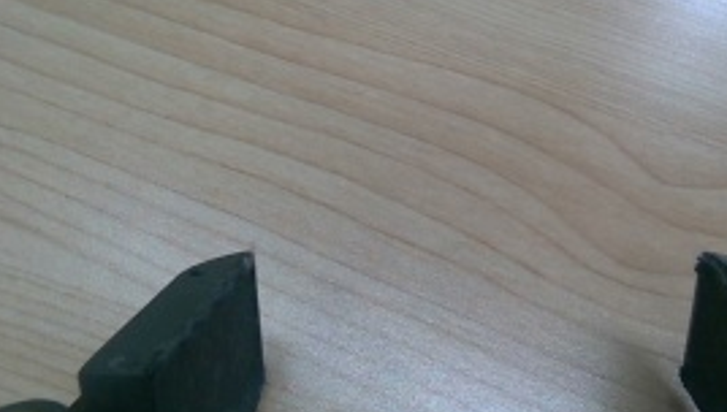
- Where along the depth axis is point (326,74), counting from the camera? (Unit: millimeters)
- Somewhere near 148 mm.
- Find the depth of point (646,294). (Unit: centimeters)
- 11.1 cm or so.
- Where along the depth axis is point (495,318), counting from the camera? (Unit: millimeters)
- That's 110 mm.
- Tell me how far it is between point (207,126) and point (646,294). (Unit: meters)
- It comes to 0.102 m.
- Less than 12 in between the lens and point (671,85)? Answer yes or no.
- yes
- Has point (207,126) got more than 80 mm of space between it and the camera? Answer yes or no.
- yes
